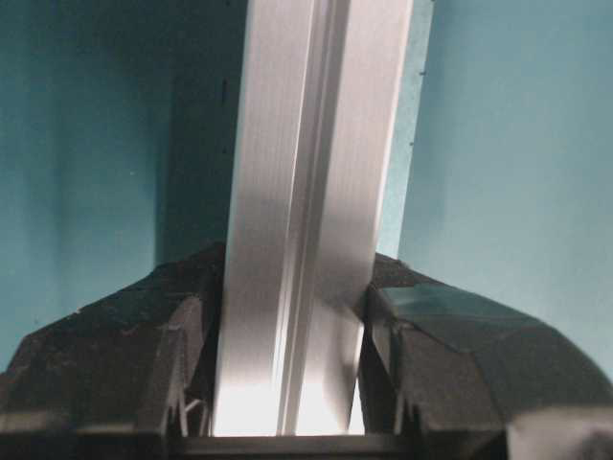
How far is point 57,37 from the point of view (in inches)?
6.60

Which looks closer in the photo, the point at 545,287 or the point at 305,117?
the point at 305,117

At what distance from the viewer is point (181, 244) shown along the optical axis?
18.7 cm

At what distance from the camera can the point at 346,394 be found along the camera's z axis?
0.127m

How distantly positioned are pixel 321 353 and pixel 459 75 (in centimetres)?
9.5

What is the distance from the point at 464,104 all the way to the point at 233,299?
0.316 feet

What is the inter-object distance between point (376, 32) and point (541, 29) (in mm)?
84

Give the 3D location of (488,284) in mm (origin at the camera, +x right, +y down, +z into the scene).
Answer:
(60, 18, 188)

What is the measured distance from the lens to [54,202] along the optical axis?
0.583 feet

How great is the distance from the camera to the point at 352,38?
0.367 feet

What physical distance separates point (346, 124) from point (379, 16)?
0.020m

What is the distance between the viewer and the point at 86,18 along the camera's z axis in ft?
0.548

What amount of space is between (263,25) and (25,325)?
0.126 meters

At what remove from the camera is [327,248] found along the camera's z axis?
0.119 metres

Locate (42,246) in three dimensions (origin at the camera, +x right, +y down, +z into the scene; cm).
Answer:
(-7.5, 0.6, 18.1)

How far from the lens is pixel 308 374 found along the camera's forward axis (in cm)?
12.5

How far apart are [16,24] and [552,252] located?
0.555ft

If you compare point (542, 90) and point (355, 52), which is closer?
point (355, 52)

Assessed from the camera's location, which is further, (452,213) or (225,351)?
(452,213)

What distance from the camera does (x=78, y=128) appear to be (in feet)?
0.567

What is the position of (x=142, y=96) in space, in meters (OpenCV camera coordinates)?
(-0.043, -0.036, 0.171)
